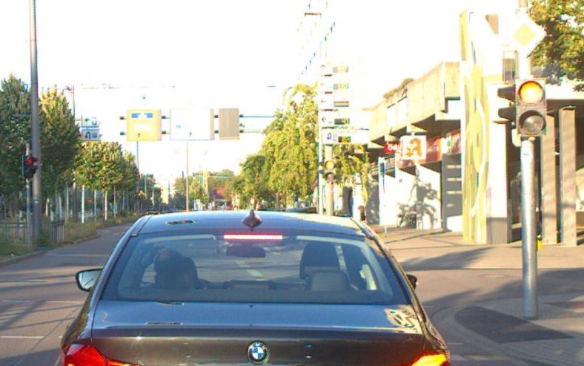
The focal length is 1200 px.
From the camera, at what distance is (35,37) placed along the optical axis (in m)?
44.3

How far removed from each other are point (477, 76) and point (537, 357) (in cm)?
3240

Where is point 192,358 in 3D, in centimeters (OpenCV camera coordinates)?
(-37, 62, 440)

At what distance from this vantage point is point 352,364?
14.8 ft

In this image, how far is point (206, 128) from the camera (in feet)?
246

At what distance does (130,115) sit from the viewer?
74.7m

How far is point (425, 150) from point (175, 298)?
51505 millimetres

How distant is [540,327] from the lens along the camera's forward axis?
15.0 meters

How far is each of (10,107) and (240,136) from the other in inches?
1017

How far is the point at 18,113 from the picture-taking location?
50.4 meters

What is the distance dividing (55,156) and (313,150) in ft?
56.0

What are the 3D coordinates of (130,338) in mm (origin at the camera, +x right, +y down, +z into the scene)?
(-609, 561, 4487)

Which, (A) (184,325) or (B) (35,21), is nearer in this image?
(A) (184,325)

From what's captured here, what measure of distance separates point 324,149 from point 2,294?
3221 cm

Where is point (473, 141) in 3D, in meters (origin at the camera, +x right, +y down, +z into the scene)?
(6.59, -1.45, 44.64)

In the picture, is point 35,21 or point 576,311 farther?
point 35,21

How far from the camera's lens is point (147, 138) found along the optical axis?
74719mm

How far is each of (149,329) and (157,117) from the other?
240ft

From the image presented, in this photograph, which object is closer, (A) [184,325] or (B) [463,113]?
(A) [184,325]

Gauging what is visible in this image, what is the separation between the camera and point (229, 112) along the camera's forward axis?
7512 centimetres

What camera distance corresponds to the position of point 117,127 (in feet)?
245

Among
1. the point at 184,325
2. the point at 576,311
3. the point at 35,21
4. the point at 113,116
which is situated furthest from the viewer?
the point at 113,116

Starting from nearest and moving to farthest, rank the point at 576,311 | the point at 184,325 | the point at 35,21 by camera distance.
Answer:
the point at 184,325 < the point at 576,311 < the point at 35,21
